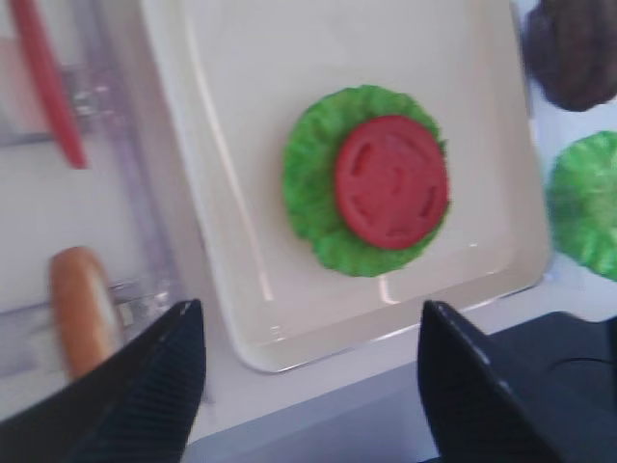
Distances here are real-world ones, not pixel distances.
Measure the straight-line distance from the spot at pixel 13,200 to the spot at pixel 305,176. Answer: 15.3 centimetres
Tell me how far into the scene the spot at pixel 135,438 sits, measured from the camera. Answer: 7.5 centimetres
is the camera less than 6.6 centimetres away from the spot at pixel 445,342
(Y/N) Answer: N
